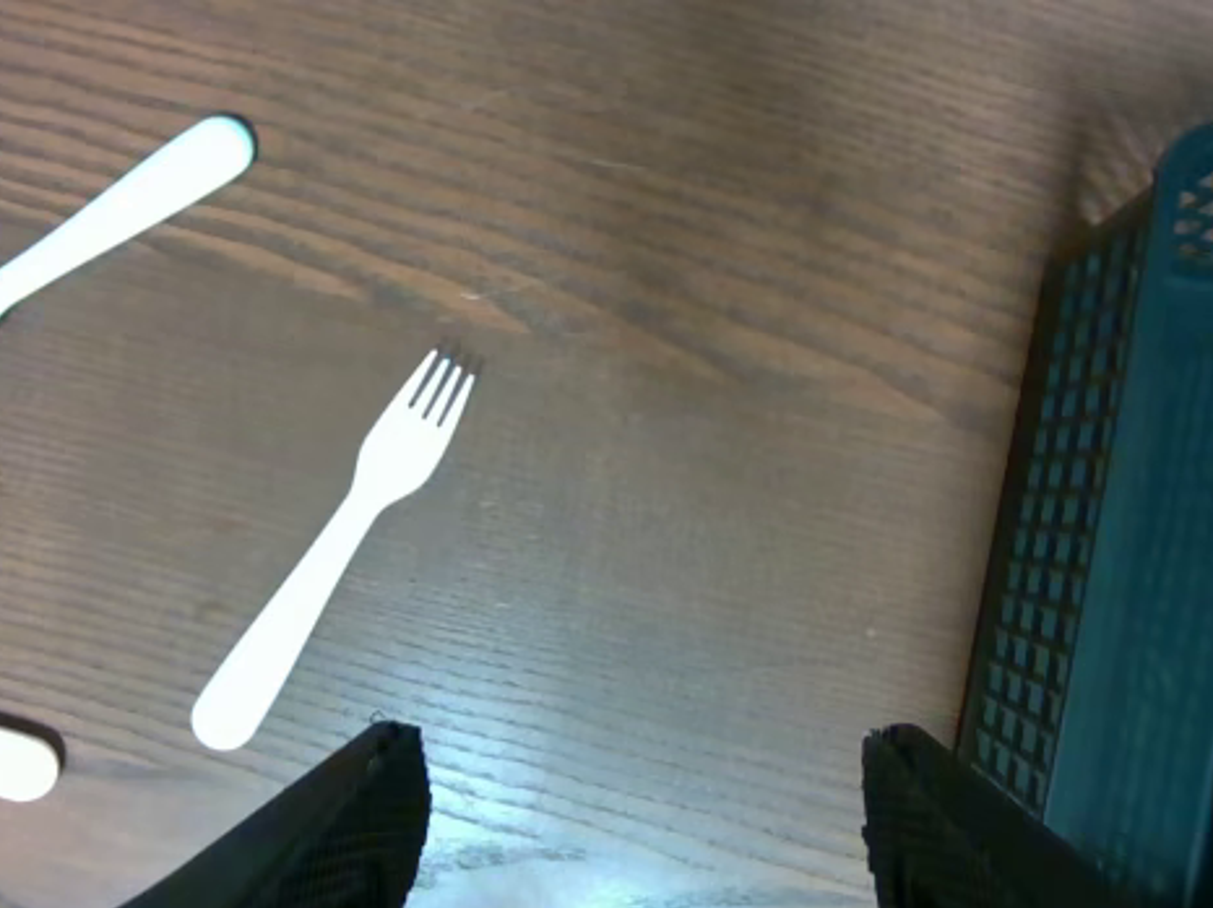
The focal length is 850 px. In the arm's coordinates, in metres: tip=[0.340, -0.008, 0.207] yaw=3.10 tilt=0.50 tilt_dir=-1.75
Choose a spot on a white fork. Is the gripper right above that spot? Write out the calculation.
White fork: pixel (404, 446)
Where the gripper would land: (584, 585)
Gap right in the picture: about -0.065 m
Gap up in the picture: about 0.050 m
Picture right, in the arm's axes = (cos(yaw), sin(yaw)) = (cos(3.10), sin(3.10)) = (-0.999, 0.042)
Picture up, in the arm's axes = (-sin(yaw), cos(yaw)) = (-0.042, -0.999)
Move = gap right * picture right + gap up * picture up = -0.065 * (-0.999, 0.042) + 0.050 * (-0.042, -0.999) = (0.063, -0.053) m
Goal = tip + move = (0.340, -0.008) + (0.063, -0.053) = (0.403, -0.061) m
Length of the move = sqrt(0.063^2 + (-0.053)^2) = 0.082 m
Lined up (within 0.02 m)? 0.082 >= 0.02, so no
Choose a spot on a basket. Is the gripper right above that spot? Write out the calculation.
Basket: pixel (1209, 706)
Where the gripper would land: (584, 585)
Gap right in the picture: about 0.238 m
Gap up in the picture: about -0.044 m
Picture right, in the arm's axes = (cos(yaw), sin(yaw)) = (cos(3.10), sin(3.10)) = (-0.999, 0.042)
Picture up, in the arm's axes = (-sin(yaw), cos(yaw)) = (-0.042, -0.999)
Move = gap right * picture right + gap up * picture up = 0.238 * (-0.999, 0.042) + (-0.044) * (-0.042, -0.999) = (-0.236, 0.054) m
Goal = tip + move = (0.340, -0.008) + (-0.236, 0.054) = (0.104, 0.046) m
Length of the move = sqrt((-0.236)^2 + 0.054^2) = 0.242 m
Lined up (within 0.02 m)? 0.242 >= 0.02, so no
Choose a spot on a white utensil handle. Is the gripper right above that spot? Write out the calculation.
White utensil handle: pixel (238, 698)
Where the gripper would land: (584, 585)
Gap right in the picture: about -0.123 m
Gap up in the picture: about -0.040 m
Picture right, in the arm's axes = (cos(yaw), sin(yaw)) = (cos(3.10), sin(3.10)) = (-0.999, 0.042)
Picture up, in the arm's axes = (-sin(yaw), cos(yaw)) = (-0.042, -0.999)
Move = gap right * picture right + gap up * picture up = -0.123 * (-0.999, 0.042) + (-0.040) * (-0.042, -0.999) = (0.125, 0.035) m
Goal = tip + move = (0.340, -0.008) + (0.125, 0.035) = (0.465, 0.027) m
Length of the move = sqrt(0.125^2 + 0.035^2) = 0.130 m
Lined up (within 0.02 m)? 0.130 >= 0.02, so no
